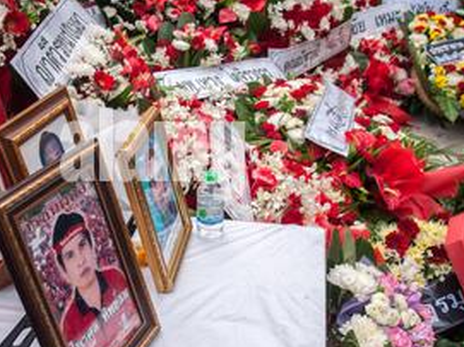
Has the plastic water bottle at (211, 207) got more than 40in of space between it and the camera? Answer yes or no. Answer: Yes.
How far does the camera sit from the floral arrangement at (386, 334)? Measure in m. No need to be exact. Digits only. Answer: 2.06
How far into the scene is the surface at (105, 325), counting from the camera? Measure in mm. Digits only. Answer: 1795
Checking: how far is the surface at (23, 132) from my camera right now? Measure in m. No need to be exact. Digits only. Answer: 1.93
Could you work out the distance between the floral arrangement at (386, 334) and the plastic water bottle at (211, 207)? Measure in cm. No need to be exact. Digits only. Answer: 60
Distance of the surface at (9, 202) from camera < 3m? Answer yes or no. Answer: Yes.
